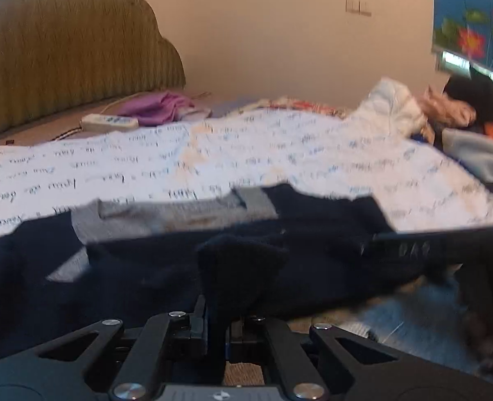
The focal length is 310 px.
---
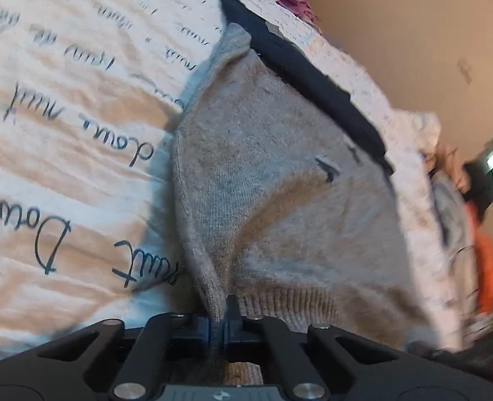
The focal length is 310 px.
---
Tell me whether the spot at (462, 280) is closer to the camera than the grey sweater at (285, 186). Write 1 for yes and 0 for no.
0
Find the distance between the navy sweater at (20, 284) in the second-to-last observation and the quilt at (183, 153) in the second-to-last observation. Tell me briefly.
I'd say 12.1 in.
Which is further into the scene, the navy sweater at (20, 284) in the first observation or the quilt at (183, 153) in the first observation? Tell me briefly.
My answer is the quilt.
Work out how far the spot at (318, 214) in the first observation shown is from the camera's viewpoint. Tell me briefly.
Depth: 12.1 in.
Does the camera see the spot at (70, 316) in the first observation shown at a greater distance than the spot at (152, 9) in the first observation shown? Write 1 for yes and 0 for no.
0
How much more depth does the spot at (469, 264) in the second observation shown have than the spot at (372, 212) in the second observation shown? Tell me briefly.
It's 13.5 in deeper.
